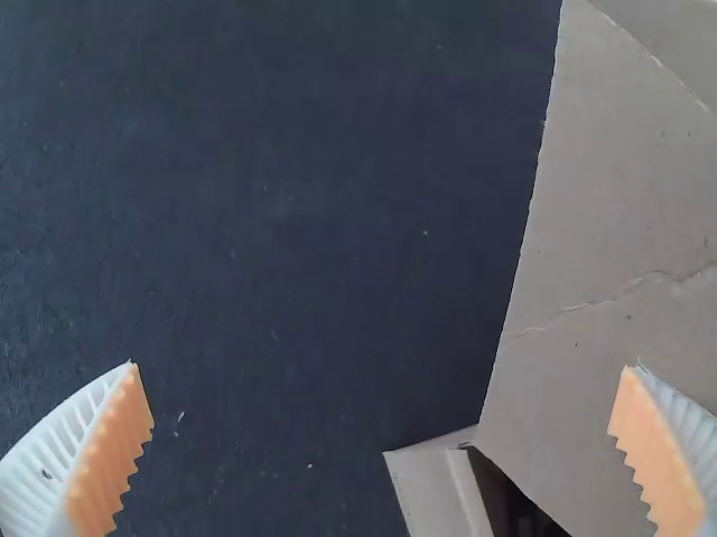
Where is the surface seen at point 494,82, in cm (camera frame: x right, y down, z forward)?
(6.0, -10.9, 32.2)

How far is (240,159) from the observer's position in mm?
274

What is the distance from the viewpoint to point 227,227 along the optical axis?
0.26 meters

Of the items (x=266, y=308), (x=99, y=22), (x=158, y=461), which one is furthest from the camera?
(x=99, y=22)

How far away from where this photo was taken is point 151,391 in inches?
9.24

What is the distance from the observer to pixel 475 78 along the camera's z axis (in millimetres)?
319

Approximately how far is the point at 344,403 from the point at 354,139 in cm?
12.5

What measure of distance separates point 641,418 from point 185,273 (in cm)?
19.8

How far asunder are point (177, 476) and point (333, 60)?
215 millimetres

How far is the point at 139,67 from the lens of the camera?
278mm

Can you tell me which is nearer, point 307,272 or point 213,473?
point 213,473

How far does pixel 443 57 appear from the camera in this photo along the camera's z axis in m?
0.32

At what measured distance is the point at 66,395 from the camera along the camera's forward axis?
0.22 meters

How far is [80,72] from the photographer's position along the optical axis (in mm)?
270

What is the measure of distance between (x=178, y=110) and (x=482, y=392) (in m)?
0.20

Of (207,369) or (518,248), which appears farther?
(518,248)

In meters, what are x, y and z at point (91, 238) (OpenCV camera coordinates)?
(-0.132, -0.018, 0.247)

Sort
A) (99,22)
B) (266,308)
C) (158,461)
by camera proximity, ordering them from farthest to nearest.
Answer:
1. (99,22)
2. (266,308)
3. (158,461)

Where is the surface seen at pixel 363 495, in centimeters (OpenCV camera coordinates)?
(-0.9, 8.9, 24.2)

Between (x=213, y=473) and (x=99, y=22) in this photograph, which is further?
(x=99, y=22)

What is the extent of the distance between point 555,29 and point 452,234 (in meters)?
0.17

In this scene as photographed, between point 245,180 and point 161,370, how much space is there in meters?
0.09

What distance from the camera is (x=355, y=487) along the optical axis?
24.2 centimetres
